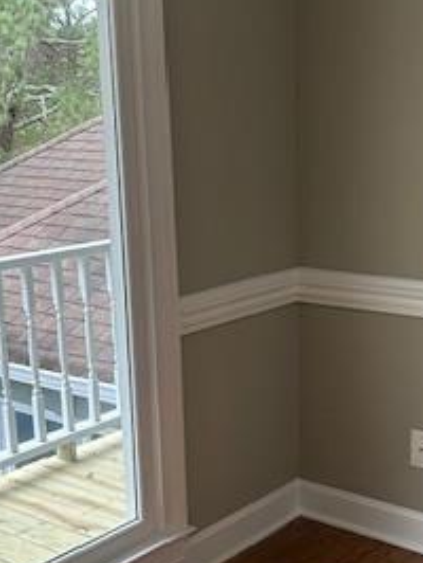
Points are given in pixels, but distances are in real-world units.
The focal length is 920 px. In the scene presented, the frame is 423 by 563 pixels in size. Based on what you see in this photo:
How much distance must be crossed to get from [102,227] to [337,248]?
0.82 m

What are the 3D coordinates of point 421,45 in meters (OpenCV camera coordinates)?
(0.59, -0.66, 2.59)

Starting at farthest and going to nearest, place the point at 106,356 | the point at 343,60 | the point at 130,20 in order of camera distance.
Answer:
the point at 106,356 > the point at 343,60 > the point at 130,20

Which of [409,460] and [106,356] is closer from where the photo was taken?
[409,460]

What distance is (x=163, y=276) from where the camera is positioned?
252 centimetres

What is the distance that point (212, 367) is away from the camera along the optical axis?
2.74m

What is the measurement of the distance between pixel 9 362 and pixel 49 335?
0.18 metres

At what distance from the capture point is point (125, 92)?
7.74 feet

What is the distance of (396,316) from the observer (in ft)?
9.10

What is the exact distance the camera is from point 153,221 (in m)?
2.46

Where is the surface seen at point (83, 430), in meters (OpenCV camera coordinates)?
(-0.48, 0.56, 3.46)

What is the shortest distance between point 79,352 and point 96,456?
1.34ft

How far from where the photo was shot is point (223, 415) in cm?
280

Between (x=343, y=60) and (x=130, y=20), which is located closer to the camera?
(x=130, y=20)

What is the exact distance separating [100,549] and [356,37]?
1639 millimetres

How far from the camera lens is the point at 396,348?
279 cm

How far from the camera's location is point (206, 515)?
2.78m

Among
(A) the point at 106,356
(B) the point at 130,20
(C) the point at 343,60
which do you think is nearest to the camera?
(B) the point at 130,20

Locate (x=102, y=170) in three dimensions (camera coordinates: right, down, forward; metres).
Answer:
(-0.31, -0.31, 2.63)

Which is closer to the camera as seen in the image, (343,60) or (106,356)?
(343,60)

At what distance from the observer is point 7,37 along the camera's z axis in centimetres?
245

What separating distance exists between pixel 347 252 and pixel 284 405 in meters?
0.56

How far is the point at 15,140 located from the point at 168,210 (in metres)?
0.45
